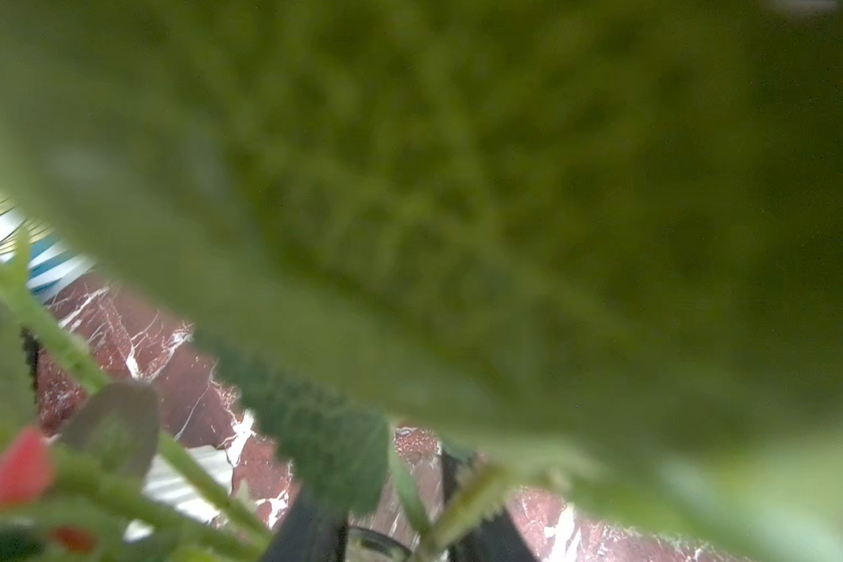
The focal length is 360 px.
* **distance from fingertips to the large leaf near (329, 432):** 4cm
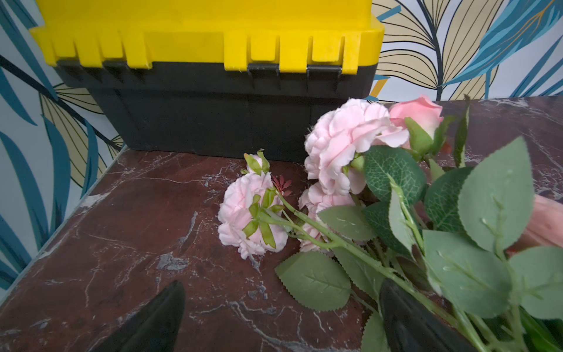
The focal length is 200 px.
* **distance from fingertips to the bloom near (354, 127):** 10cm
